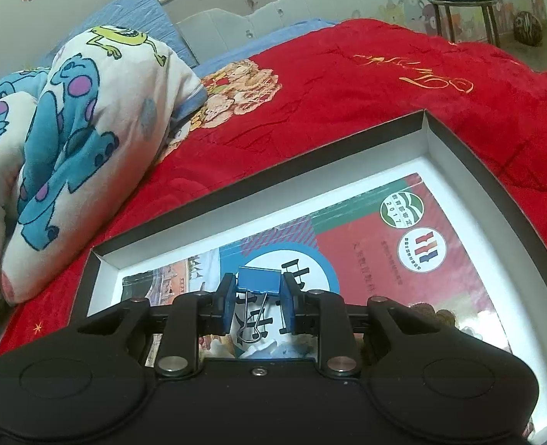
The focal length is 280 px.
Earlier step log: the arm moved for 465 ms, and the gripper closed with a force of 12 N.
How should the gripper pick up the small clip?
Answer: Grip it gently by its sides, without squeezing it open.
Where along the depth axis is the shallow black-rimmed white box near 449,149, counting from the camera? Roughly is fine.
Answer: About 164 millimetres.
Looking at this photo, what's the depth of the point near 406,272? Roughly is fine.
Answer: Roughly 151 millimetres.
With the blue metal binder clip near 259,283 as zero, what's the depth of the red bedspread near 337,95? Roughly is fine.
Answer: 180 millimetres behind.
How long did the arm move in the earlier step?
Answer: 465 ms
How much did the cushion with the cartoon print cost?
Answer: The photo can't tell me that.
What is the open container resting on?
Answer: It is resting on a red fabric cover with golden decoration.
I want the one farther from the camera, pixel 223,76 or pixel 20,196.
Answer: Pixel 223,76 is further.
